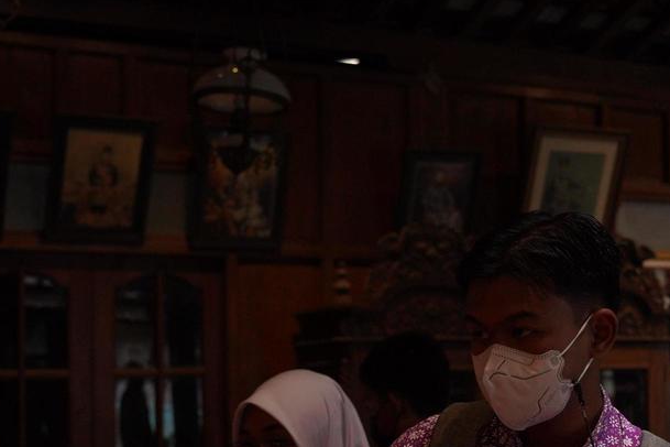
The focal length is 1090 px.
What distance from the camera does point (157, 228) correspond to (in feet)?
23.2

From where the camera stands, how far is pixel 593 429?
1.93m

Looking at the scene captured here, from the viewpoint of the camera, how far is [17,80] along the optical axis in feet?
22.5

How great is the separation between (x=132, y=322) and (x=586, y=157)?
3.46m

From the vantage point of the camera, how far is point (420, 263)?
620 centimetres

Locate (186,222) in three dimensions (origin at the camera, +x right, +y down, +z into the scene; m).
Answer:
(-0.95, 0.00, 7.11)

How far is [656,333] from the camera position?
666 centimetres

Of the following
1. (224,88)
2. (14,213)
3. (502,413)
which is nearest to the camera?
(502,413)

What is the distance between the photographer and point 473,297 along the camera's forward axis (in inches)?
80.1

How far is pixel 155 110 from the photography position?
7128mm

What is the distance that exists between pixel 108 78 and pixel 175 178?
74 cm

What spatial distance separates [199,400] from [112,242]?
3.75ft

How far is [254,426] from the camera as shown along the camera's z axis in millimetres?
2863

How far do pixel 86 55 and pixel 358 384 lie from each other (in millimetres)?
2773

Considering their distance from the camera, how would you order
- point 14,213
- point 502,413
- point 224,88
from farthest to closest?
point 14,213 > point 224,88 > point 502,413

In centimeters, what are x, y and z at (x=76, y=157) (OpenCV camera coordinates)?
(-155, -38, 673)

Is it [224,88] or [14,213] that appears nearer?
[224,88]

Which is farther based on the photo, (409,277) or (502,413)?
(409,277)

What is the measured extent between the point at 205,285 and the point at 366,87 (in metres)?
1.80

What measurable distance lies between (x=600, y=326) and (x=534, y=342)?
15 centimetres

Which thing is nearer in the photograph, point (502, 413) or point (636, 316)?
point (502, 413)

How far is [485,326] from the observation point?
6.60 feet

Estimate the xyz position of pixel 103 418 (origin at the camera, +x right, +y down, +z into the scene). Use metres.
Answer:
(-1.43, 1.21, 6.75)
